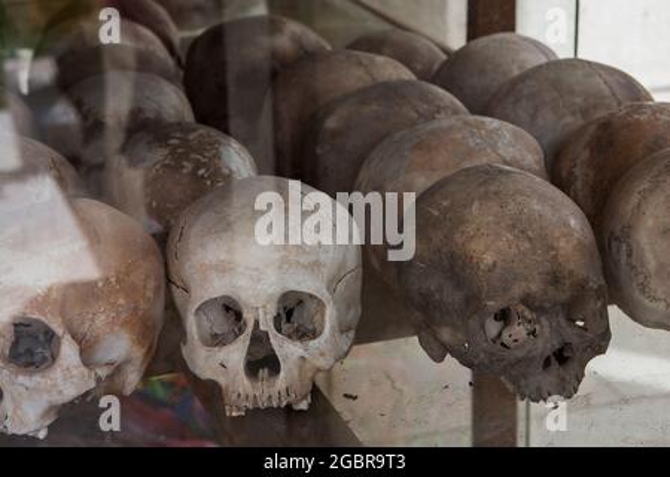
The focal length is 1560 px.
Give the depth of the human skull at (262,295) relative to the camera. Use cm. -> approximately 110.5cm
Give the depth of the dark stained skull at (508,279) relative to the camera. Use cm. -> approximately 108.0cm
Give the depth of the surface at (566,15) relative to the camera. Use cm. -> approximately 150.9cm
